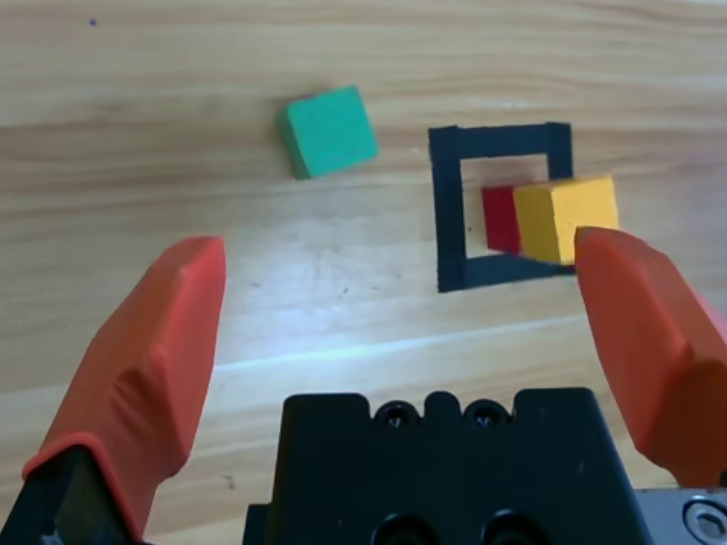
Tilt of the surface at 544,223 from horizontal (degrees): 90 degrees
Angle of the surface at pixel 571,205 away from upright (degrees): 90 degrees
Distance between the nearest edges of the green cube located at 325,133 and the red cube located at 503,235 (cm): 8.5 cm
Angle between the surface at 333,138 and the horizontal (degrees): 0 degrees
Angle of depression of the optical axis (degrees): 73 degrees
